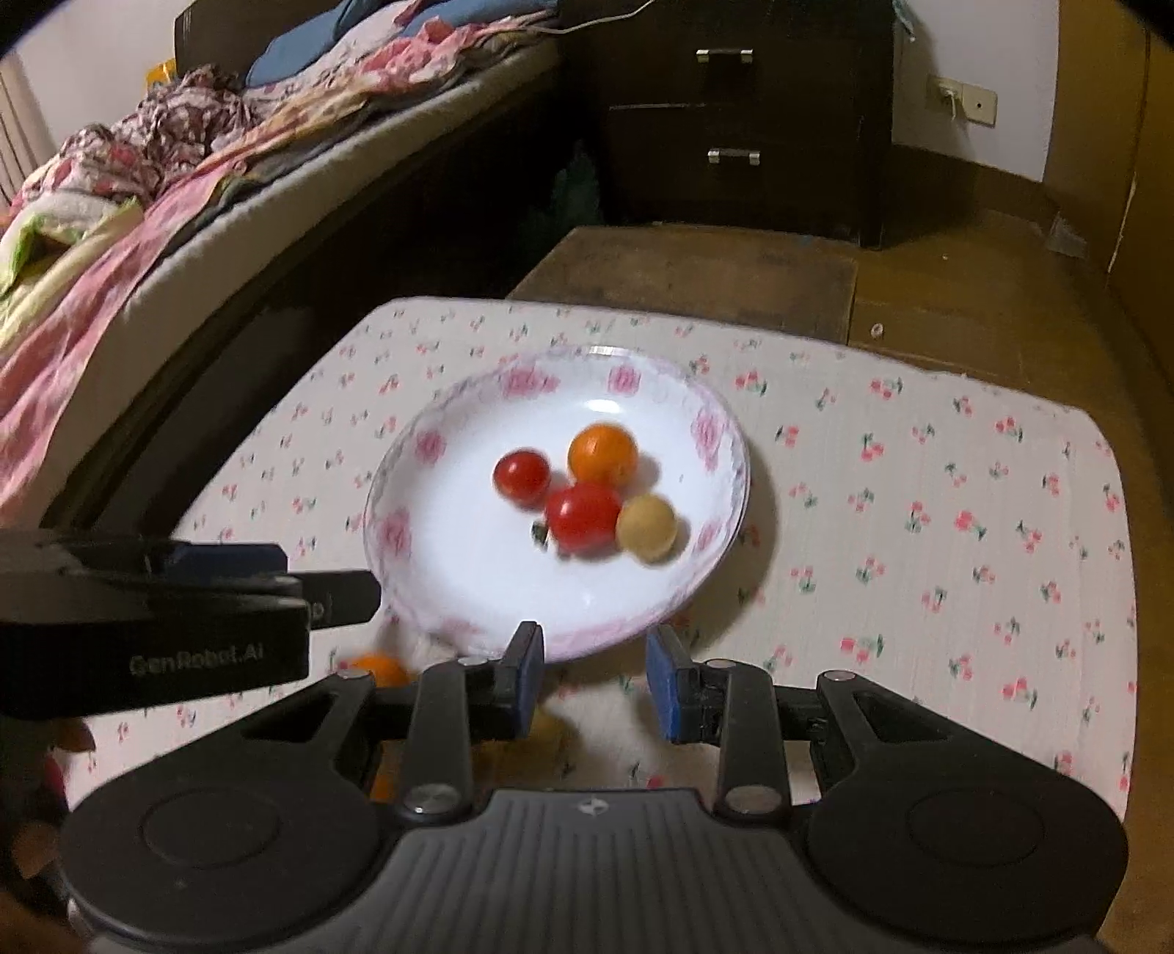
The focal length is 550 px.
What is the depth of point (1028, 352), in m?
0.642
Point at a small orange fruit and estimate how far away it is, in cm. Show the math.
Pixel: (601, 455)
Edges: (569, 448), (637, 459)
Size in pixels = sqrt((637 - 569)^2 + (459 - 448)^2) = 69 px
Physical size: about 3.3 cm
Depth = focal length * physical size / size in pixels = 550 * 3.3 / 69 = 26.3 cm
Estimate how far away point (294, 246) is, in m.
0.416
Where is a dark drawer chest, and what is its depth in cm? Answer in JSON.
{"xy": [752, 114], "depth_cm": 72.0}
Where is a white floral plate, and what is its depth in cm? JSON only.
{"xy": [458, 564], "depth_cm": 26.3}
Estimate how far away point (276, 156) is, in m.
0.390
